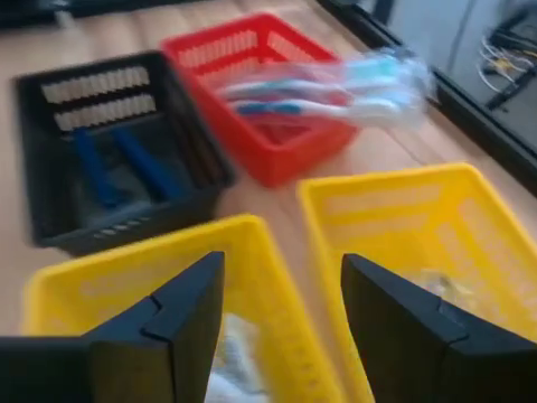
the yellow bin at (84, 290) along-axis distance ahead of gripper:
5 centimetres
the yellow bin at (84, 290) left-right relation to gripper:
left
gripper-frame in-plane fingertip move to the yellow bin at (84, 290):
9 centimetres left, 5 centimetres down
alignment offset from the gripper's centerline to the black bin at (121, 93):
12 centimetres left, 4 centimetres up
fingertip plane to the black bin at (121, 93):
21 centimetres
